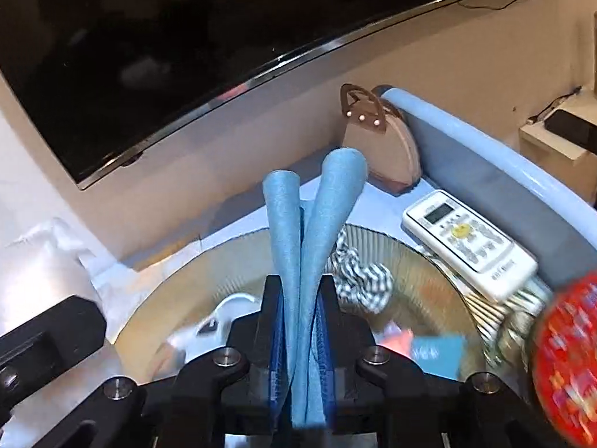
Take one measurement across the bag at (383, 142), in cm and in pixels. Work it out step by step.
True span ≈ 12.9 cm
Edge pixels: (340, 91), (416, 182)
Apparent span = √((416 - 340)² + (182 - 91)²) = 119 px
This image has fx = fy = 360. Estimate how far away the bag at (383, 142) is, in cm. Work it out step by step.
Depth = focal length · true span / apparent span = 360 · 12.9 / 119 = 39.0 cm
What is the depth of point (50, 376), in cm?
7.6
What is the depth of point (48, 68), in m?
0.243
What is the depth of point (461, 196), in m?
0.320
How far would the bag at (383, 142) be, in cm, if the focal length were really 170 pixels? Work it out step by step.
Depth = focal length · true span / apparent span = 170 · 12.9 / 119 = 18.4 cm
